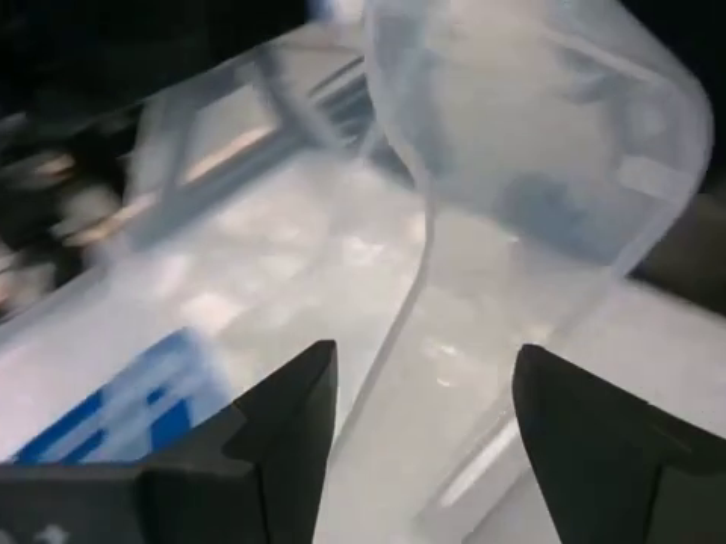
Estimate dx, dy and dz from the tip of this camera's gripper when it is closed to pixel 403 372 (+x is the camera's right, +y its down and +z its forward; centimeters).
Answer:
(1.6, 5.4, 25.4)

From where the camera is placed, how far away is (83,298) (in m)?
0.61

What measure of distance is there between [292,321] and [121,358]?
0.19 meters

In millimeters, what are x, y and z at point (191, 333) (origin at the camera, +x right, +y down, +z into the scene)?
(-170, 61, 493)

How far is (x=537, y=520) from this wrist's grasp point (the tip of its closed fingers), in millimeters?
206

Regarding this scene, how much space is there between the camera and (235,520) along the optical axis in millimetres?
51

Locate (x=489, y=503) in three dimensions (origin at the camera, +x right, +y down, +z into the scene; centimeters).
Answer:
(7.2, 13.2, 27.3)

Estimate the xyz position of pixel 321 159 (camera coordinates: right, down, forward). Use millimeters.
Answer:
(-57, -156, 684)

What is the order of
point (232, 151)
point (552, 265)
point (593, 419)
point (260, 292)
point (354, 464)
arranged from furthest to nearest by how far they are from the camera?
1. point (232, 151)
2. point (260, 292)
3. point (552, 265)
4. point (354, 464)
5. point (593, 419)

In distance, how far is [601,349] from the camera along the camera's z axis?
322 millimetres

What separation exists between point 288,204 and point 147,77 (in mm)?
478

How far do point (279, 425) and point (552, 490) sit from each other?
0.05 meters

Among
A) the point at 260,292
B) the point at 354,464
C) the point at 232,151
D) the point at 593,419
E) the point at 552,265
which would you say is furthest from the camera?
the point at 232,151

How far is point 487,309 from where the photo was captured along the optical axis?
1.252ft

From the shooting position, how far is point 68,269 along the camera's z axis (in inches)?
24.58

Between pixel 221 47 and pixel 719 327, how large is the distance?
1.081ft

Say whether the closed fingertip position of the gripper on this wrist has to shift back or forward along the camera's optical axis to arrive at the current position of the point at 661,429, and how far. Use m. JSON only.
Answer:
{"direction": "back", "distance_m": 0.044}

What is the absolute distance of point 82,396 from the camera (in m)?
0.48

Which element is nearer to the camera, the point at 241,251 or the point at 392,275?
the point at 392,275

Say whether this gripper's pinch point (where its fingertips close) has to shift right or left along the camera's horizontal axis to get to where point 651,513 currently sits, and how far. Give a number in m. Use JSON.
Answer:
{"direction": "right", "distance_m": 0.021}

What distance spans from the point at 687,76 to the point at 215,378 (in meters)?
0.57

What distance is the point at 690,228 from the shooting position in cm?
53.9

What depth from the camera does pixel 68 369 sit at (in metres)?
0.52

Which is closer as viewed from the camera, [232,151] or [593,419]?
[593,419]

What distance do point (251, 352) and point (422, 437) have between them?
189mm

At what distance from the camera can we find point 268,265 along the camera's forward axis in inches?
21.06

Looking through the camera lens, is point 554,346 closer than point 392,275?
Yes
